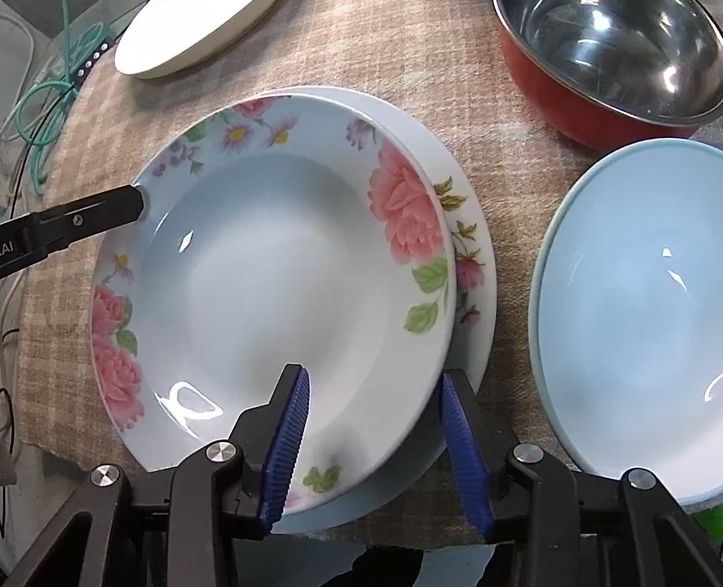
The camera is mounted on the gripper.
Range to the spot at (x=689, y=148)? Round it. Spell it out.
Nine centimetres.
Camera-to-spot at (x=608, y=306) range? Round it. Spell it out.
Thirteen centimetres.
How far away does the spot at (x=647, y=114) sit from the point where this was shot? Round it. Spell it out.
Ten centimetres.
